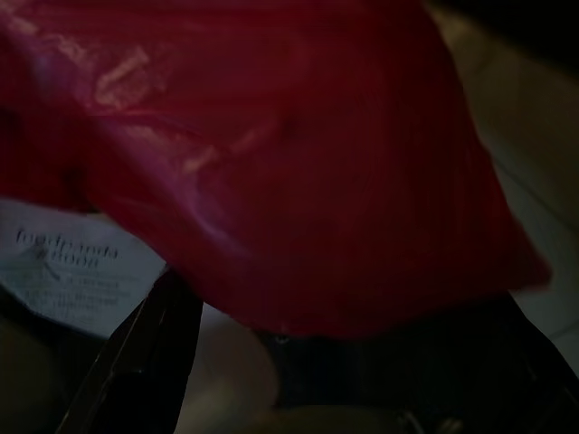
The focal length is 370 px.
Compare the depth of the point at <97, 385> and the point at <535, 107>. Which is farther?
the point at <535, 107>
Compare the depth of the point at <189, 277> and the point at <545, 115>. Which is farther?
the point at <545, 115>
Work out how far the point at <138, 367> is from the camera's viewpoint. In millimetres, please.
71 millimetres
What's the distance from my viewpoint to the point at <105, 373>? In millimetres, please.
66 millimetres
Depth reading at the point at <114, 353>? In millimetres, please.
68 millimetres
